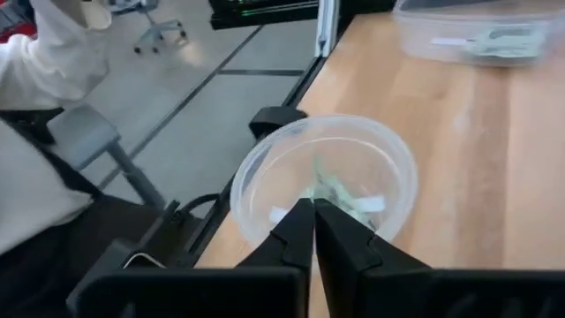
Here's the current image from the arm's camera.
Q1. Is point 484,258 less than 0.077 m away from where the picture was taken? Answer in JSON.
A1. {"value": false}

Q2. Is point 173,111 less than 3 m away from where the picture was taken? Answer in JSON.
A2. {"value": true}

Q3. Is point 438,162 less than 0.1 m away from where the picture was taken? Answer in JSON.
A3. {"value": false}

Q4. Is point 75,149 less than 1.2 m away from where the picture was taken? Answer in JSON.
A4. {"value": true}

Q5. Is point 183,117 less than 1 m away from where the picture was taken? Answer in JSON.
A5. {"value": false}

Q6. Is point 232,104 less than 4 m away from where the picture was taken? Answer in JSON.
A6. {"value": true}

